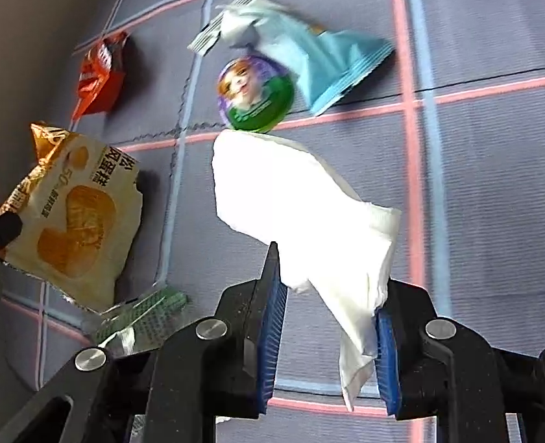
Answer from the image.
- Measure the light blue wrapper seen at (311, 49) to the spot at (293, 356), straight line. Reply in plain English.
- Around 166 mm, point to point.
- how far is it the spot at (464, 143) to the spot at (318, 2)
Reply in plain English.
- Straight line: 150 mm.
- Could you estimate how far the white tissue seen at (291, 185) is from the camera? Reply in plain English.
- The camera is 112 mm from the white tissue seen at (291, 185).
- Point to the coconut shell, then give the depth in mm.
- I can't spot any coconut shell.
